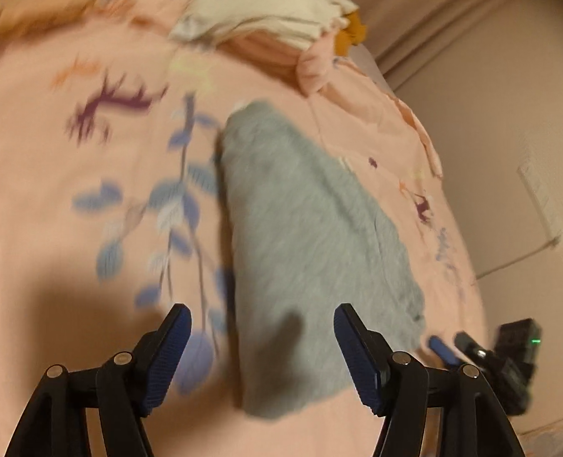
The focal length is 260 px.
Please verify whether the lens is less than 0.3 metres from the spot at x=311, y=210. Yes
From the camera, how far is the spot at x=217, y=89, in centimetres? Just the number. 29.0
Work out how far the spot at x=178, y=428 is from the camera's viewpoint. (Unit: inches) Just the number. 4.2
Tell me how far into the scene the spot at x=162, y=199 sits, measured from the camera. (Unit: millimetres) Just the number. 174
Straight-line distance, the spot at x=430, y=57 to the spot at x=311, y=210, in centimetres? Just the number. 166.5
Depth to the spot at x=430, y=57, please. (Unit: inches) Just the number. 44.3
